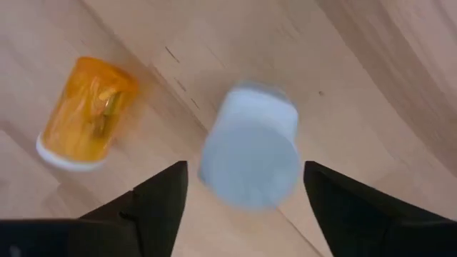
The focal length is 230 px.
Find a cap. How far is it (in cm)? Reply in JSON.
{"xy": [248, 160], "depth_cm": 9.3}
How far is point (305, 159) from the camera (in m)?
0.176
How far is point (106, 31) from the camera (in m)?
0.164
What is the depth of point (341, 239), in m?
0.078
